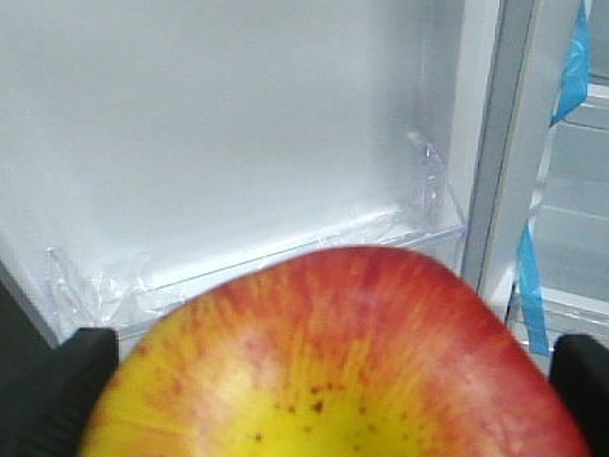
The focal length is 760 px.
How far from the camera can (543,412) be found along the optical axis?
0.09m

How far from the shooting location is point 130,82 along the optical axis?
436 millimetres

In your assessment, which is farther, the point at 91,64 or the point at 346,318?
the point at 91,64

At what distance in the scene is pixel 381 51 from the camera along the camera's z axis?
1.560 ft

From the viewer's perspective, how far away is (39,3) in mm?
382

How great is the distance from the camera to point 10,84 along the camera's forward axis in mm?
408

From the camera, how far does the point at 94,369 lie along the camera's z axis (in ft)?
0.34

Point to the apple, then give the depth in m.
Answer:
[343,422], 0.092 m

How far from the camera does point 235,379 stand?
3.71 inches

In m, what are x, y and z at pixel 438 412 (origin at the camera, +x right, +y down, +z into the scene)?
(0.016, 0.022, 0.090)

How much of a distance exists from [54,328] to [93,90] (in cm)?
19.1

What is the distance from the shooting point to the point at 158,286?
557mm

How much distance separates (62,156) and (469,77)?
254 mm

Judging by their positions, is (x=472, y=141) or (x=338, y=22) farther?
(x=472, y=141)

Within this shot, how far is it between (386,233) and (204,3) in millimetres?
240

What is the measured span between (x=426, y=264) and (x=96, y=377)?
0.05 metres

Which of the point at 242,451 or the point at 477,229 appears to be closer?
the point at 242,451

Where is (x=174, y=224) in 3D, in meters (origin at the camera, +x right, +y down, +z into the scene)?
(-0.091, -0.003, 0.539)
